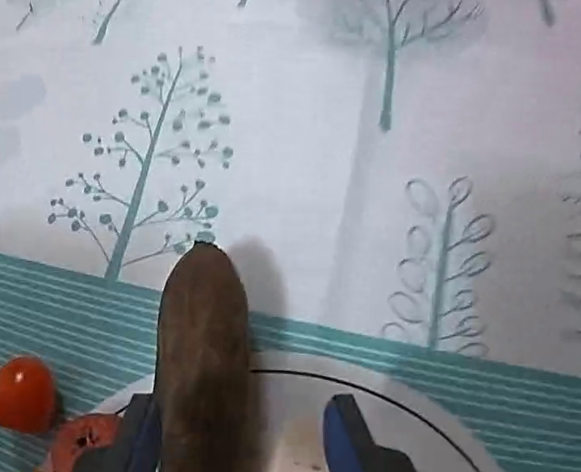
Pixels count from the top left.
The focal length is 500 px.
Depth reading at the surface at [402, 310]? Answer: 6.7 inches
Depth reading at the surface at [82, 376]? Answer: 6.8 inches
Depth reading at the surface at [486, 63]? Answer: 8.4 inches
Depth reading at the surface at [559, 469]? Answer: 5.5 inches
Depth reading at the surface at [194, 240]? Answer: 7.5 inches
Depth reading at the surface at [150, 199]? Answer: 7.9 inches
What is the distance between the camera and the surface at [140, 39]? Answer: 9.7 inches
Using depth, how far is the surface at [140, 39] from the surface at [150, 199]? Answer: 4.1 inches
